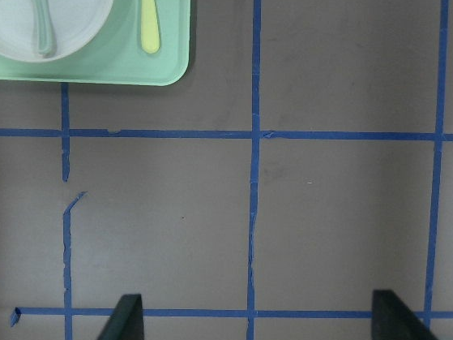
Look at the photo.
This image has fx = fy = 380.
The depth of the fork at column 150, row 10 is 47 centimeters.
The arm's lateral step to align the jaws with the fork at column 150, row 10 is 11 centimeters left.
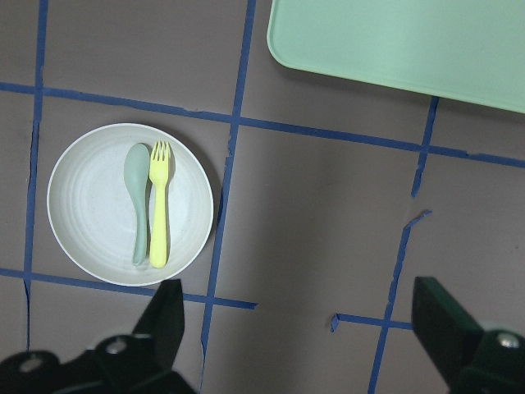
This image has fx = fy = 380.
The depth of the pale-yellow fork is 47 centimeters.
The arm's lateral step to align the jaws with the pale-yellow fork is 15 centimeters left.
